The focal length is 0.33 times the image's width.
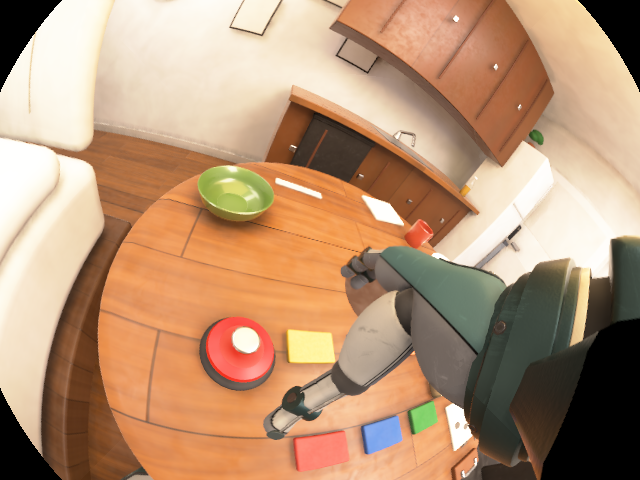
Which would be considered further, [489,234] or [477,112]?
[489,234]

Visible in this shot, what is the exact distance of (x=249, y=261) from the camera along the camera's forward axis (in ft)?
1.293

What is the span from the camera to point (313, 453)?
191 millimetres

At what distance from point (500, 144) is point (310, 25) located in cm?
192.8

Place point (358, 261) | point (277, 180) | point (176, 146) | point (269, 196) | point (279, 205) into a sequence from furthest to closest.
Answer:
point (176, 146) → point (277, 180) → point (279, 205) → point (269, 196) → point (358, 261)

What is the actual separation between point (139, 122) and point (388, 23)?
2.357 meters

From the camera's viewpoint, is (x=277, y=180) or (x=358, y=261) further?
(x=277, y=180)

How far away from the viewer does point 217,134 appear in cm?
172.4

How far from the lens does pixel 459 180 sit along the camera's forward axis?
2.385 m

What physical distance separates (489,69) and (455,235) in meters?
1.616

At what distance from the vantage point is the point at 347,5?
631mm

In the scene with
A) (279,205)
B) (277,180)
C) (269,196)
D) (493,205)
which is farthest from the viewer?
(493,205)

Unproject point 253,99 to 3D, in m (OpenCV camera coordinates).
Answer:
(-0.594, -1.254, 1.546)

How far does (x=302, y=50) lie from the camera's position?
50.09 inches

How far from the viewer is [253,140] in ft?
6.033

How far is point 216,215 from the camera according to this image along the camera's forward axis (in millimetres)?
400

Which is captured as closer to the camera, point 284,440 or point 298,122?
point 284,440

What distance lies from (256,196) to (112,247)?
2.540 ft

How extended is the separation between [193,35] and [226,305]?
2169 millimetres

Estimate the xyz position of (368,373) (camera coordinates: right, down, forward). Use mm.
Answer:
(21, 58, 78)

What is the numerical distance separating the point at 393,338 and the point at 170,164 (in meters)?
2.085

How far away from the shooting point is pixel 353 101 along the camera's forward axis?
5.439ft

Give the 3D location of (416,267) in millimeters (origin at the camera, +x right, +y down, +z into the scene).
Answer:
(43, 12, 87)
